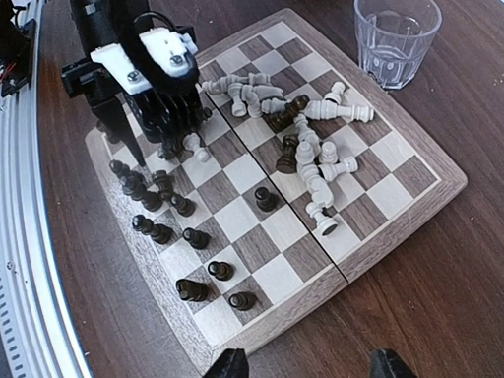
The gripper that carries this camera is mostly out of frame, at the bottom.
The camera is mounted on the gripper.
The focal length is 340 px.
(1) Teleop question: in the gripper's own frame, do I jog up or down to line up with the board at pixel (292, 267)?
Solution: down
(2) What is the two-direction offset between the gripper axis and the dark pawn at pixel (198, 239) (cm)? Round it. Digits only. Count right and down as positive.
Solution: (-9, 5)
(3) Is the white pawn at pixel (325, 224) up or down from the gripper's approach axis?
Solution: down
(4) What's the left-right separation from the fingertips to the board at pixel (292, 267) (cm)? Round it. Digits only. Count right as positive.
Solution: -1
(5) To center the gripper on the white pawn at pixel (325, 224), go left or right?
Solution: right
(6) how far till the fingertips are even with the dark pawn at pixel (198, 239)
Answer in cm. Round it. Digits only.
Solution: 16
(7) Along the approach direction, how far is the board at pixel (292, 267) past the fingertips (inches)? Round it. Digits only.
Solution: 6
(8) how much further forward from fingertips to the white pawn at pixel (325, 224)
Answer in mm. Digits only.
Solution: 160
